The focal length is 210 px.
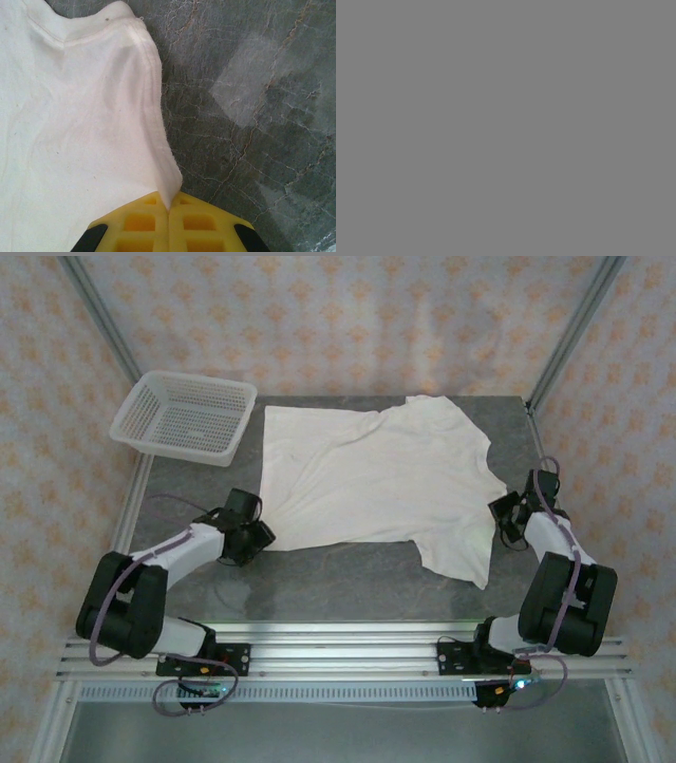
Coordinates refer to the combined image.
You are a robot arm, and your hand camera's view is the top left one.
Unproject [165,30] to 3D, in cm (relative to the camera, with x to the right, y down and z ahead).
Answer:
(-0.4, -6.6, 14.3)

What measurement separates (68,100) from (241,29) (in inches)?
6.37

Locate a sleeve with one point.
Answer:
(158,158)

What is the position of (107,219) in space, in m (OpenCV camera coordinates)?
(-0.020, 0.031, 0.067)

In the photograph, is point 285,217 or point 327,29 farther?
point 285,217

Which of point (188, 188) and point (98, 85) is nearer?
point (188, 188)

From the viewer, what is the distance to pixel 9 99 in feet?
0.80

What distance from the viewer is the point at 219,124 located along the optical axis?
134 millimetres

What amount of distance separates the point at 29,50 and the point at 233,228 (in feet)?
0.81

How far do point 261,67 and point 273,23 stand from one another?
24 millimetres

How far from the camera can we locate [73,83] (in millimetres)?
189

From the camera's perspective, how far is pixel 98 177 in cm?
19.5

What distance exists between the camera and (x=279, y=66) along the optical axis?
113 millimetres

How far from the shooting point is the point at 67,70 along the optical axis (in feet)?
0.62

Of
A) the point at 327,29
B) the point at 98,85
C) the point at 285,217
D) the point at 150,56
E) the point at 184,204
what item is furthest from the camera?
the point at 98,85

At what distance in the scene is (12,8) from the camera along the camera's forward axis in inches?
8.50

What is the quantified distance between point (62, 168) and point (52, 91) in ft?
0.27

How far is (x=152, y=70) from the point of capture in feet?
0.49
